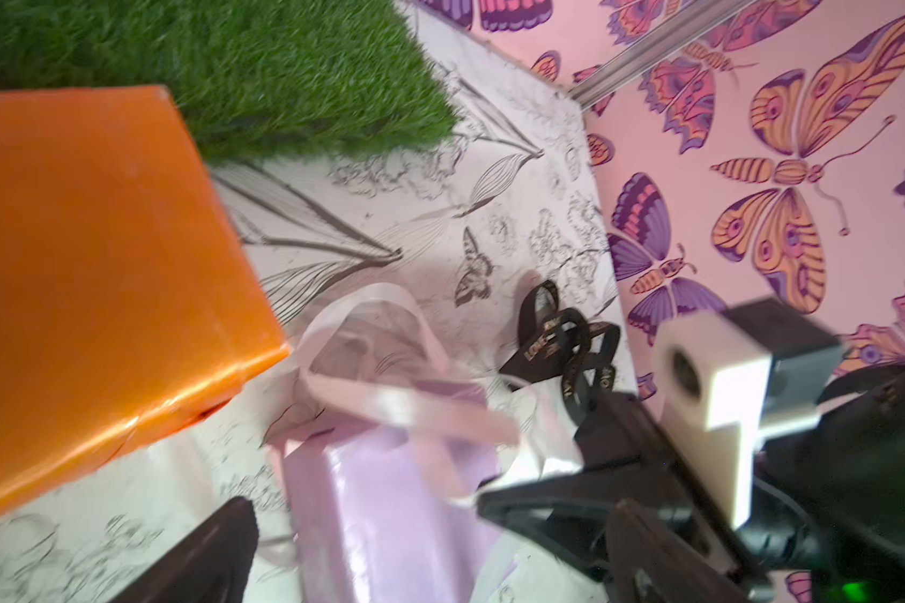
L/R offset to the pale ribbon seen at <382, 400> from the tips (centimeters)? A rough figure will do. Positive means right.
-3

Tell me the distance from the camera to the pale ribbon seen at <382, 400>. Report lengths in centimeters. A rough figure will do.
21

